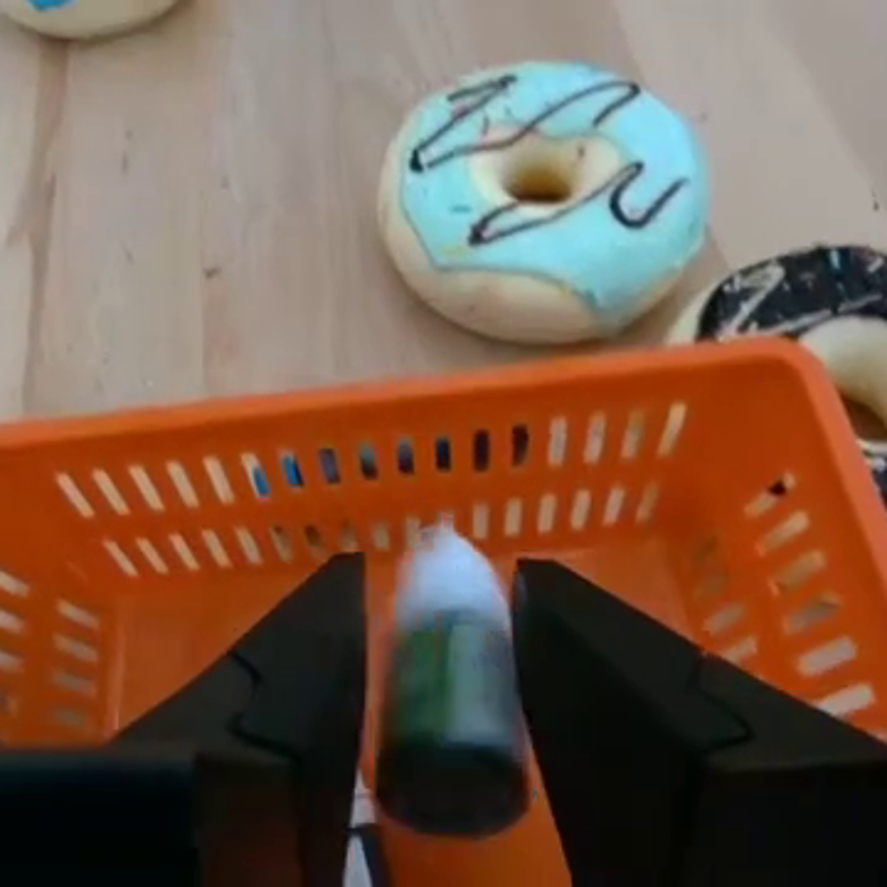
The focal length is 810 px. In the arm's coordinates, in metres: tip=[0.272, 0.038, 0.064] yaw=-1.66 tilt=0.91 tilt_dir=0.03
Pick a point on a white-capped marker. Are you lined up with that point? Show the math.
White-capped marker: at (452, 678)
Spot straight below the gripper: (437, 587)
Gap right in the image ≈ 0.001 m
Gap up in the image ≈ -0.015 m
Image right, in the arm's axes = (cos(yaw), sin(yaw)) = (cos(-1.66), sin(-1.66)) = (-0.089, -0.996)
Image up, in the arm's axes = (-sin(yaw), cos(yaw)) = (0.996, -0.089)
Move = gap right × image right + gap up × image up = 0.001 × (-0.089, -0.996) + (-0.015) × (0.996, -0.089) = (-0.015, 0.000) m
Goal = tip + move = (0.272, 0.038) + (-0.015, 0.000) = (0.257, 0.038) m
Distance to move = √((-0.015)² + 0.000²) = 0.015 m
Lined up (within 0.02 m)? 0.015 < 0.02, so yes
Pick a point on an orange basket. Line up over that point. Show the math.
Orange basket: at (186, 496)
Spot straight below the gripper: (437, 587)
Gap right in the image ≈ -0.048 m
Gap up in the image ≈ 0.030 m
Image right, in the arm's axes = (cos(yaw), sin(yaw)) = (cos(-1.66), sin(-1.66)) = (-0.089, -0.996)
Image up, in the arm's axes = (-sin(yaw), cos(yaw)) = (0.996, -0.089)
Move = gap right × image right + gap up × image up = -0.048 × (-0.089, -0.996) + 0.030 × (0.996, -0.089) = (0.034, 0.045) m
Goal = tip + move = (0.272, 0.038) + (0.034, 0.045) = (0.306, 0.083) m
Distance to move = √(0.034² + 0.045²) = 0.056 m
Already lined up (within 0.02 m)? 0.056 ≥ 0.02, so no
